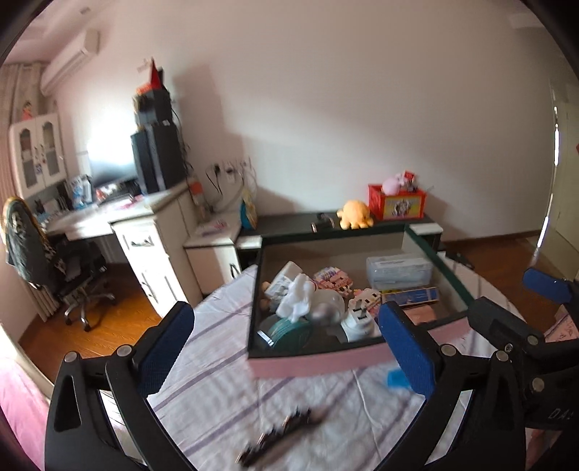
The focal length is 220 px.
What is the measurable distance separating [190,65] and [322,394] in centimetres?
159.7

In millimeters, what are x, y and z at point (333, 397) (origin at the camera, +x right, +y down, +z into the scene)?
(51, 166, 185)

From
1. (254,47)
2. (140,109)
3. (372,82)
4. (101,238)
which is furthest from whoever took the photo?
(101,238)

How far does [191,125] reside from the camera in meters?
1.17

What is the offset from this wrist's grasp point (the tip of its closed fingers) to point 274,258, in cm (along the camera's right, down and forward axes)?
(-1.6, 0.1, 27.0)

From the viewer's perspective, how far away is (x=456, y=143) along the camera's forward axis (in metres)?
1.13

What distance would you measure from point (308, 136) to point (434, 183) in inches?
37.54

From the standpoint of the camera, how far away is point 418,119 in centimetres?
110.2

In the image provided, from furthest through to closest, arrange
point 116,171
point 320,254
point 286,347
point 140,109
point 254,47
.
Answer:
point 116,171 > point 254,47 > point 140,109 > point 320,254 > point 286,347

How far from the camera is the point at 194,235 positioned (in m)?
1.19

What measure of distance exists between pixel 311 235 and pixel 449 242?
1.73 meters

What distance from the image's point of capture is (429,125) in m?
1.11

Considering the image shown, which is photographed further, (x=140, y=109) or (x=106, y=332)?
(x=106, y=332)

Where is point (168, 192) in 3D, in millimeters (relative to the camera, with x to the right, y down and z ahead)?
(-597, -237, 1026)

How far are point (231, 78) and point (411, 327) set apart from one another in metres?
1.42

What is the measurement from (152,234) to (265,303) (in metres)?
0.88

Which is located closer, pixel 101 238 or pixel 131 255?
pixel 131 255

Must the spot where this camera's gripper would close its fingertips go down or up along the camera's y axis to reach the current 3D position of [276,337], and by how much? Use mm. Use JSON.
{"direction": "down", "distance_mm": 65}

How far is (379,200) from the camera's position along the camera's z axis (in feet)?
3.84

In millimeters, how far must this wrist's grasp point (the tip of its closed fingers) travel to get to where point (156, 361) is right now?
82

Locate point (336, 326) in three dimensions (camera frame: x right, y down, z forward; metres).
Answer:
(0.057, 0.097, 0.227)

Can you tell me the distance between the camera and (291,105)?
3.689 ft

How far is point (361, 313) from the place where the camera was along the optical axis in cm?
21.7

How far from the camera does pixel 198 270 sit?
1193 mm

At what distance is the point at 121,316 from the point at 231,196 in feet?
3.85

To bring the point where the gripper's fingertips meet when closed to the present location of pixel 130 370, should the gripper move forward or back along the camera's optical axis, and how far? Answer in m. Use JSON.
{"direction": "back", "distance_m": 0.076}

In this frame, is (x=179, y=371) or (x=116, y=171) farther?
(x=116, y=171)
